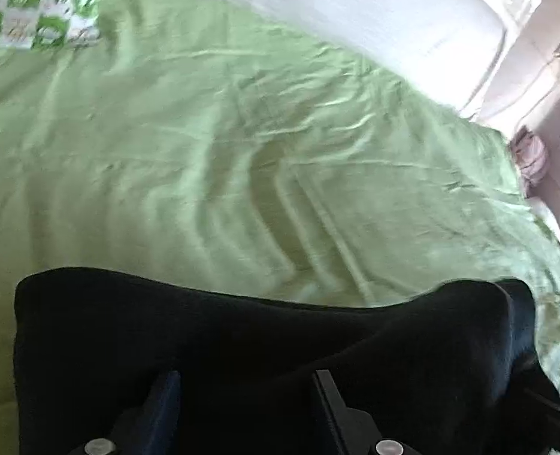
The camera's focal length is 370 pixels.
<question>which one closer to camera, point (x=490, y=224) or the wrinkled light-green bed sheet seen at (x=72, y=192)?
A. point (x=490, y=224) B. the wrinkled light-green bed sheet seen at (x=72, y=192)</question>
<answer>B</answer>
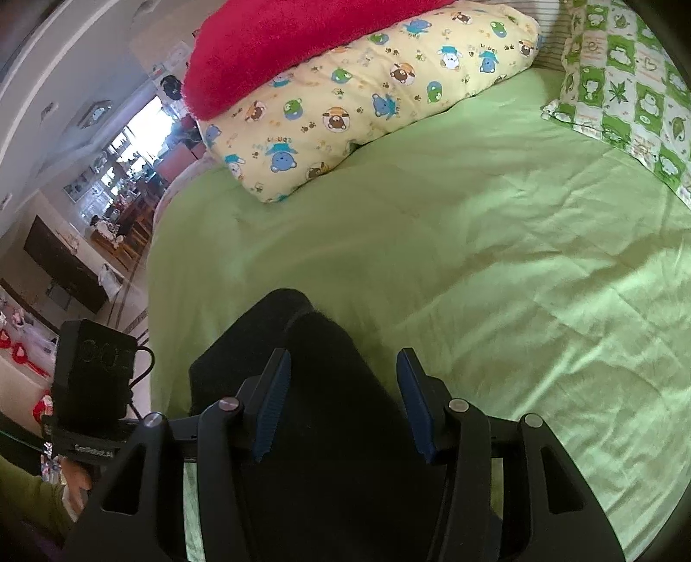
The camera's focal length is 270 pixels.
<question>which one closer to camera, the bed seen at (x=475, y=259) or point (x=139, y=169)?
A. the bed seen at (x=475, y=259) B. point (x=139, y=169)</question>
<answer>A</answer>
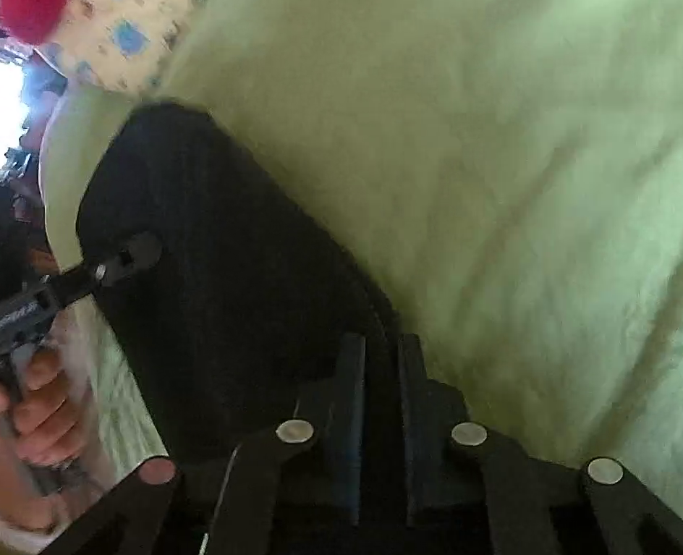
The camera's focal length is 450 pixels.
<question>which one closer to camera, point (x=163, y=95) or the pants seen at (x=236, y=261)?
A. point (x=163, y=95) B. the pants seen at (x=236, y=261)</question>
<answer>B</answer>
